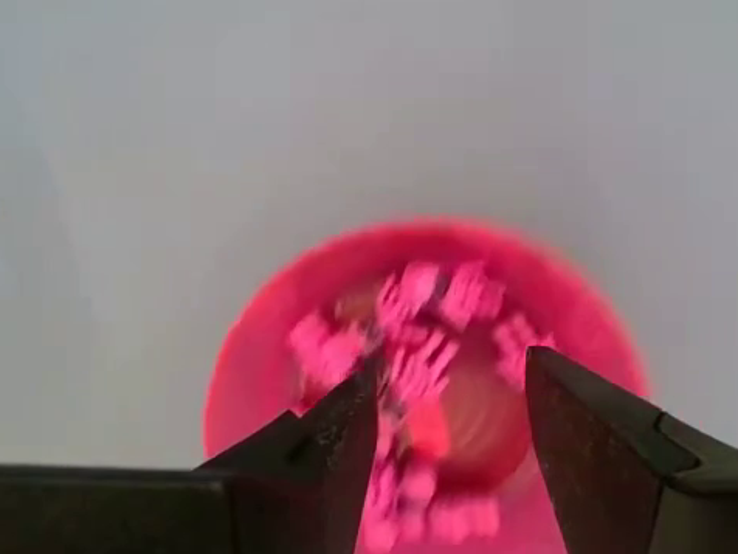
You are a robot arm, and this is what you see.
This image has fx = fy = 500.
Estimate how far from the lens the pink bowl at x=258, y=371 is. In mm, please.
Looks like 155 mm.
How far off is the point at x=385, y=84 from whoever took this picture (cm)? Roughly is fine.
Roughly 17 cm from the viewpoint.
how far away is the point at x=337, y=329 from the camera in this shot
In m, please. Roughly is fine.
0.17 m or so.
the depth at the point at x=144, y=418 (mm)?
188 mm, roughly.
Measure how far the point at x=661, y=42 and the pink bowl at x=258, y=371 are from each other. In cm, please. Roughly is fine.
Around 17 cm.
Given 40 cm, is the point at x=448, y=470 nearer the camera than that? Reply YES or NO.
YES
